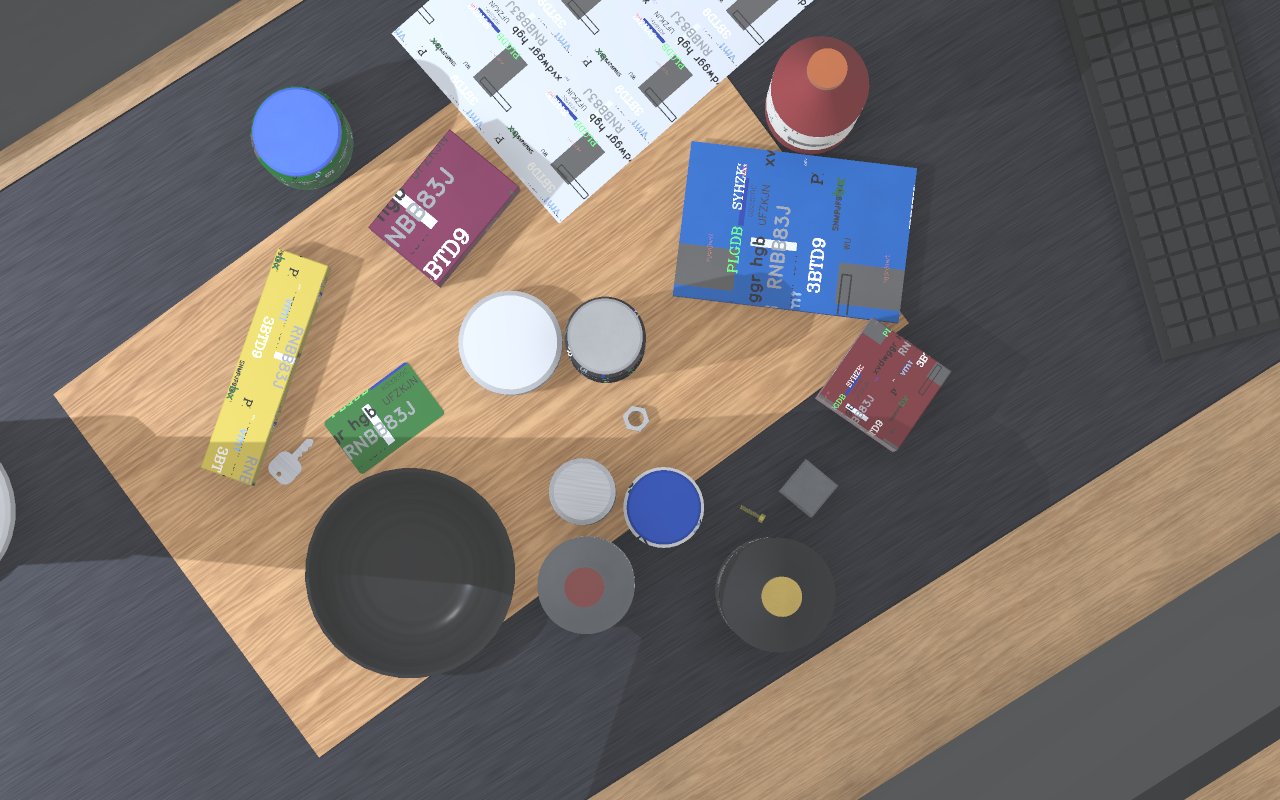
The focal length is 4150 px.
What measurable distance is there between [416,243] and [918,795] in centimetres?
82.6

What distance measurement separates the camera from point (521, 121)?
11.248 ft

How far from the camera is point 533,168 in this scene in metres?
3.427

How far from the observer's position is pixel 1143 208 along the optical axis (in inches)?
134.32

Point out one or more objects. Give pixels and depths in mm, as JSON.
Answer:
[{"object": "nut", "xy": [637, 427], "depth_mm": 3410}]

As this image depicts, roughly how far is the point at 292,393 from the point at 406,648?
23.1cm

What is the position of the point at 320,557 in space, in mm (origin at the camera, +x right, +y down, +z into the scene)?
(-261, 129, 3389)

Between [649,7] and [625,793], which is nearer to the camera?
[649,7]

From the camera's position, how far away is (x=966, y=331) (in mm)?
3425

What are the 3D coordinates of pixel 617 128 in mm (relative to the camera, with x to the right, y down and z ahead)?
(-19, -224, 3428)

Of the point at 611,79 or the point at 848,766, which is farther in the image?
the point at 848,766

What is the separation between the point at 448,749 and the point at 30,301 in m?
0.506

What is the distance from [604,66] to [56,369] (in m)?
0.517

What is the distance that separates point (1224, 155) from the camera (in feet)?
11.198

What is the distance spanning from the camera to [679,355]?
3.423 m

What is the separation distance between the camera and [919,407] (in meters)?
3.360

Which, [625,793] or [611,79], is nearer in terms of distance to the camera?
[611,79]

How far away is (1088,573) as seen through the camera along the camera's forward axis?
4203 mm
